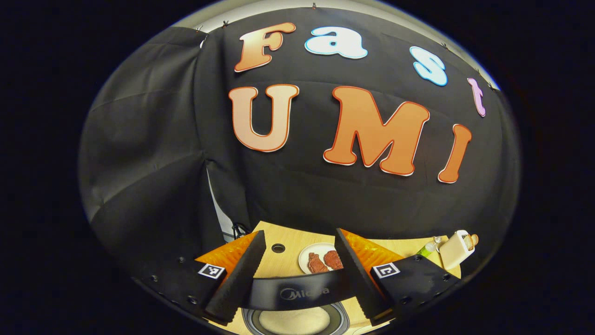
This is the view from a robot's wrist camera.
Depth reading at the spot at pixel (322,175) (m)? 0.564 m
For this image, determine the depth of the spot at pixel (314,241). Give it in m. 0.570 m
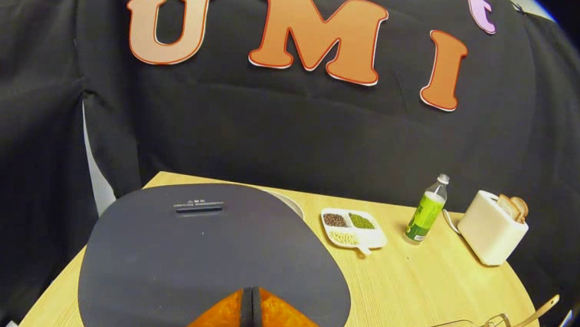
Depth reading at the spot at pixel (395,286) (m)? 0.399 m
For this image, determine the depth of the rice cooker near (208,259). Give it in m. 0.157 m
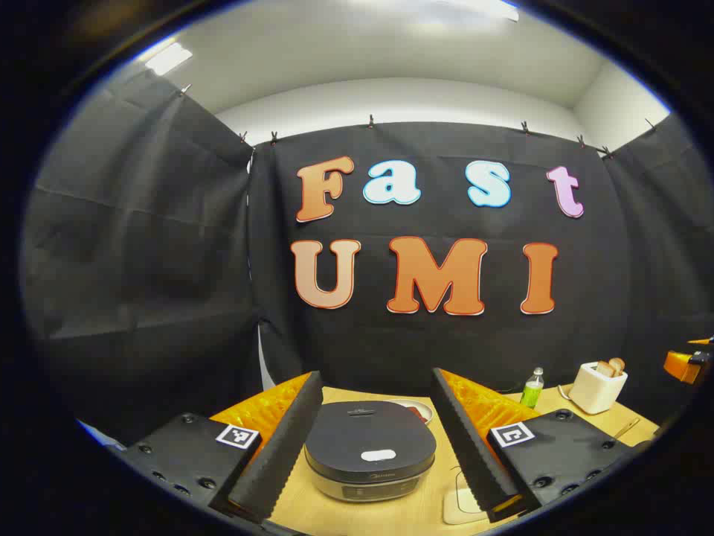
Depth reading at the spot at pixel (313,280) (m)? 1.009 m
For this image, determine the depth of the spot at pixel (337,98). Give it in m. 1.052 m
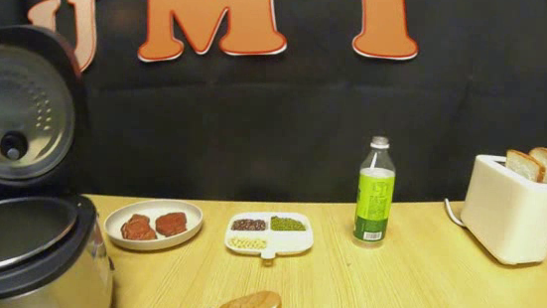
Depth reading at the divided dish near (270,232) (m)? 0.568 m
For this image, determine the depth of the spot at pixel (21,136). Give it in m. 0.311 m
